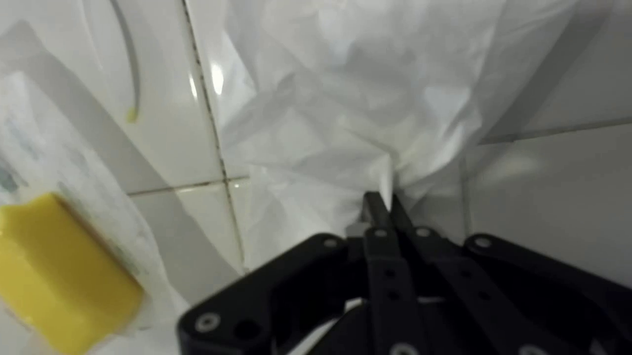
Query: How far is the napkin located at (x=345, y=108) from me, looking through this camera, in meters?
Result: roughly 0.155 m
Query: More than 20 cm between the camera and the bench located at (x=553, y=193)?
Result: no
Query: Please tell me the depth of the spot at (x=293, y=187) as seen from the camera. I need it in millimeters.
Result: roughly 168 mm
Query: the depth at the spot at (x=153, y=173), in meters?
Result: roughly 0.180 m
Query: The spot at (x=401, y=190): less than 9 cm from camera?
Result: no
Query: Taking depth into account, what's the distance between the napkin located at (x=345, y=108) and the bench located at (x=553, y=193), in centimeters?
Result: roughly 10.3 cm
